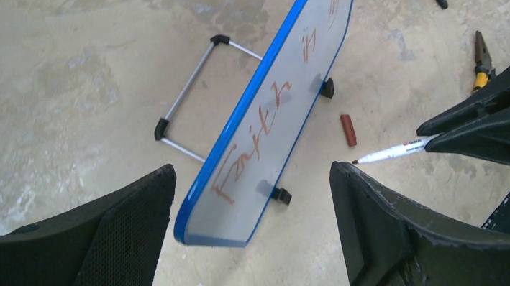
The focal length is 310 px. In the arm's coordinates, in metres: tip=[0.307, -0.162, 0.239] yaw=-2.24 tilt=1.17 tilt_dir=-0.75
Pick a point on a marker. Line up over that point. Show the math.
Marker: pixel (410, 147)
Where the gripper would land: (229, 196)
Gap right in the image ~ 0.135 m
Gap up in the image ~ 0.032 m
Image right, in the arm's axes = (cos(yaw), sin(yaw)) = (cos(-2.24), sin(-2.24)) = (-0.620, -0.784)
Image up, in the arm's axes = (-sin(yaw), cos(yaw)) = (0.784, -0.620)
Move = gap right * image right + gap up * image up = 0.135 * (-0.620, -0.784) + 0.032 * (0.784, -0.620) = (-0.059, -0.126) m
New position = tip + move = (0.307, -0.162) + (-0.059, -0.126) = (0.248, -0.288) m
Length of the move = sqrt((-0.059)**2 + (-0.126)**2) = 0.139 m
Lined up already (within 0.02 m)? 0.139 >= 0.02, so no
